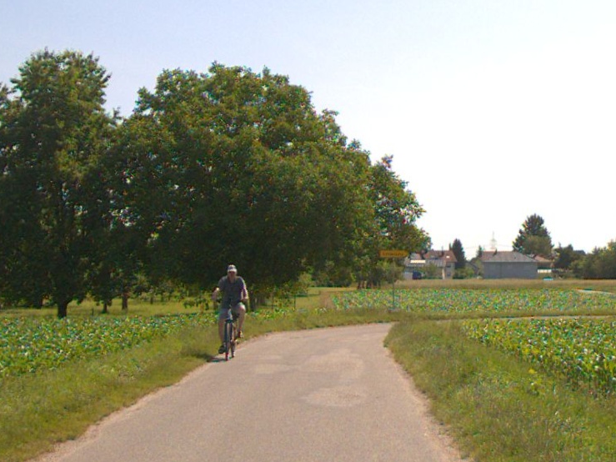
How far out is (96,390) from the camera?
17175 millimetres

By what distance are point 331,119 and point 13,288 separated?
1832cm

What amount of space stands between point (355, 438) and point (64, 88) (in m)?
58.1

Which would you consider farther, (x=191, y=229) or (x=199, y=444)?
(x=191, y=229)

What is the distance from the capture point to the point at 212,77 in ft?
237

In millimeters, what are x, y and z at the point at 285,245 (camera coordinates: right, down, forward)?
(-1060, 685, 65258)

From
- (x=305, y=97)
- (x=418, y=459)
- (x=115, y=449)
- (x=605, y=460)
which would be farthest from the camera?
(x=305, y=97)

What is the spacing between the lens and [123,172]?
7115 cm

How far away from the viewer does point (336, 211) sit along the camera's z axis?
64906 mm

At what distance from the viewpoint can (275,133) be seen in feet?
228

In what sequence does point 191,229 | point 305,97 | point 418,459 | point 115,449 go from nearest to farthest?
1. point 418,459
2. point 115,449
3. point 191,229
4. point 305,97

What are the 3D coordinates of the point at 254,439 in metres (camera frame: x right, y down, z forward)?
(-0.52, 1.92, 13.05)

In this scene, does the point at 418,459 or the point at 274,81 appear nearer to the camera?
the point at 418,459

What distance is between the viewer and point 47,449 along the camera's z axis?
1236cm

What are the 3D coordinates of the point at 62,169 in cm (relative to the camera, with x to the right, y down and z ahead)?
(-1207, -284, 6723)

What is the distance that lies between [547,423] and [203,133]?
54830mm

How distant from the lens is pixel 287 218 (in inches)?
2500

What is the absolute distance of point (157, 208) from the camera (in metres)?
66.4

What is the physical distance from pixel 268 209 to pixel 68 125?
40.3ft

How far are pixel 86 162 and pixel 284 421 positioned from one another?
56.9 m

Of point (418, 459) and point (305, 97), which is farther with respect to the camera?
point (305, 97)

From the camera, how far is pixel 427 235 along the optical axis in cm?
7321

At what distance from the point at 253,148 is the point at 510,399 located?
5061 centimetres
